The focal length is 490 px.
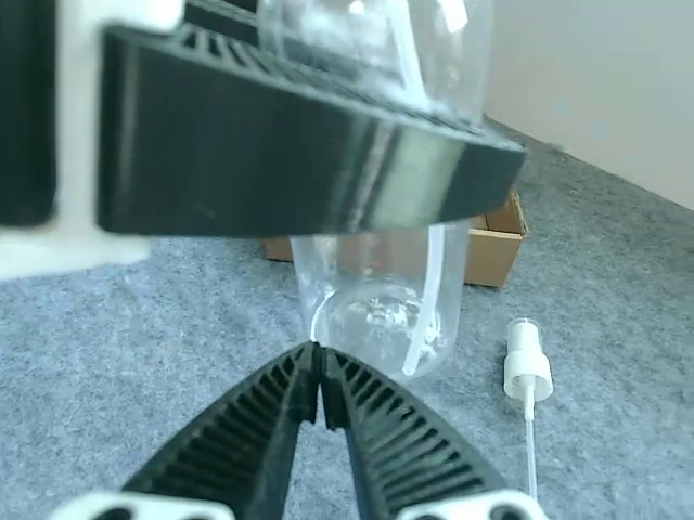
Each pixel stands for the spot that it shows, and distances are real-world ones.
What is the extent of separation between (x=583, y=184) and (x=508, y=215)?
6.06 inches

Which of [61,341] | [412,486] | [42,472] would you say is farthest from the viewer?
[61,341]

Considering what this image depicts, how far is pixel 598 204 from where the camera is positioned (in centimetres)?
40.5

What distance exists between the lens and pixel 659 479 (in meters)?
0.222

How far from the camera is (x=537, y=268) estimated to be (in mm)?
332

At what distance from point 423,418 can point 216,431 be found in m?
0.039

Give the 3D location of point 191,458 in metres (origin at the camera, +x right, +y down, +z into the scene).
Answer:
(-0.029, 0.034, 0.085)

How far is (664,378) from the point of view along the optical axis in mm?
268

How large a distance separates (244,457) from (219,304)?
198 millimetres

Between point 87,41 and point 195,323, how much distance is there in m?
0.235

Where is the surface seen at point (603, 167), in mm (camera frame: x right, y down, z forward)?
(226, -87, 456)

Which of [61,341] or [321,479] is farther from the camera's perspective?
[61,341]

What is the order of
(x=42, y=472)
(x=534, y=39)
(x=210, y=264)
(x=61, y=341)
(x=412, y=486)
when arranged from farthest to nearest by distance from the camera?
(x=534, y=39) > (x=210, y=264) > (x=61, y=341) > (x=42, y=472) > (x=412, y=486)

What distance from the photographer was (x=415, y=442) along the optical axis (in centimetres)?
9.0

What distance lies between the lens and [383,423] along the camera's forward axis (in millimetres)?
95

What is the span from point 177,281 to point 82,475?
11.6cm

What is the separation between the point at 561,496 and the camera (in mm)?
212

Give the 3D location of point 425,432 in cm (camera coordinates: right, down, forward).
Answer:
(1.2, 3.2, 9.2)

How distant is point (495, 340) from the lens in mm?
278

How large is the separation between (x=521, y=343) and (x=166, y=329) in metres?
0.186

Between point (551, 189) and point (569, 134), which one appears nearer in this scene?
point (551, 189)

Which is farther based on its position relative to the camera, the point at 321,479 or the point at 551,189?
the point at 551,189

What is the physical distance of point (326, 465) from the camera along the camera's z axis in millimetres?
211
